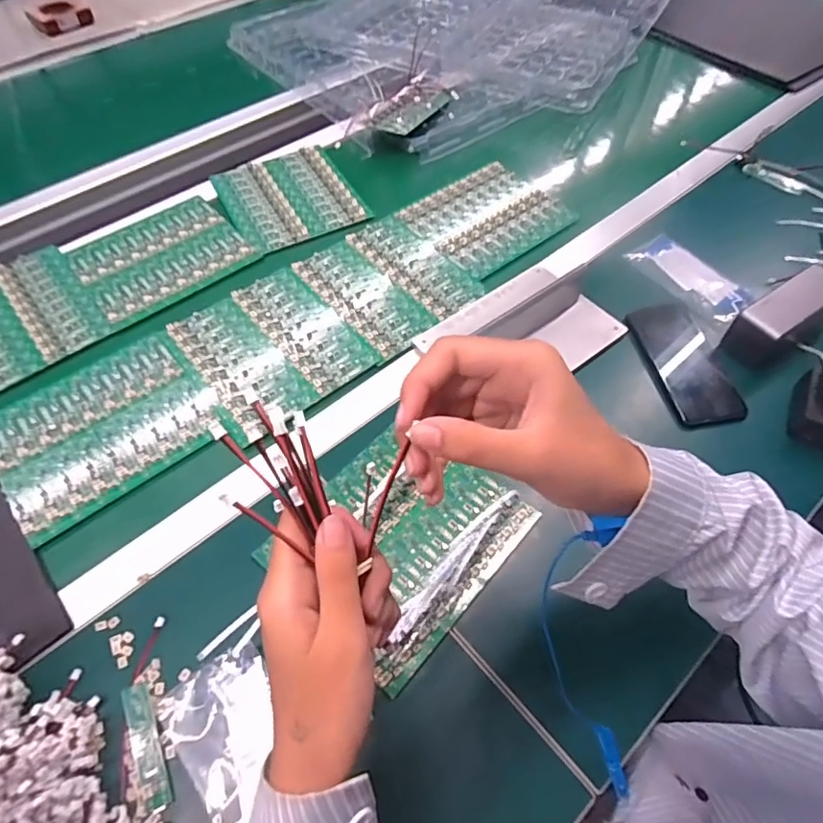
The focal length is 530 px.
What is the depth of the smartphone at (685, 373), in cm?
57.9
